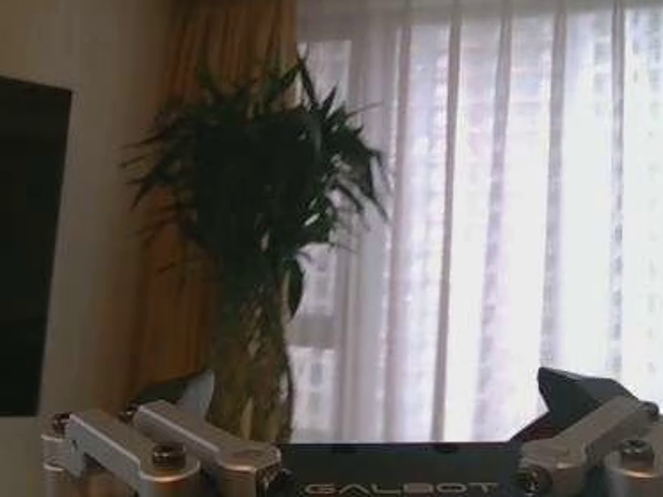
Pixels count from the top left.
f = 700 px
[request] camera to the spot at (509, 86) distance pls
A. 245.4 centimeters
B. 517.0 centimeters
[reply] A
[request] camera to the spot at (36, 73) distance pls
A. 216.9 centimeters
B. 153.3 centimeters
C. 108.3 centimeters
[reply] A
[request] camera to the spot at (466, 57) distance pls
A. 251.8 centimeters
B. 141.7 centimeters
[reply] A
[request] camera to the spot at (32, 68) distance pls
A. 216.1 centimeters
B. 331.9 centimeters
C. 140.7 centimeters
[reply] A
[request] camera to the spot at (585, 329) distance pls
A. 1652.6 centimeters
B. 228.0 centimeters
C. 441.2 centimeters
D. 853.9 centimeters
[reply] B
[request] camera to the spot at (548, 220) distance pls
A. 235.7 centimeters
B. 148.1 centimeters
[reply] A
